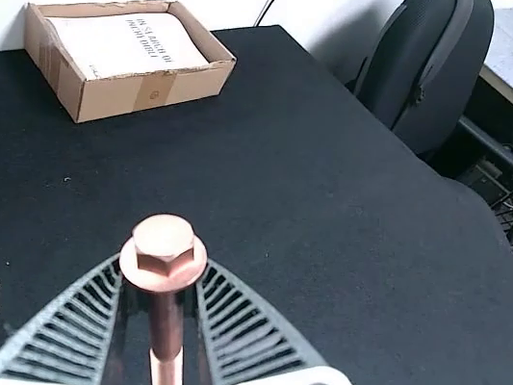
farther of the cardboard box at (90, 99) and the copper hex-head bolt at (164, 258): cardboard box
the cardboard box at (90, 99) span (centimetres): 21.2
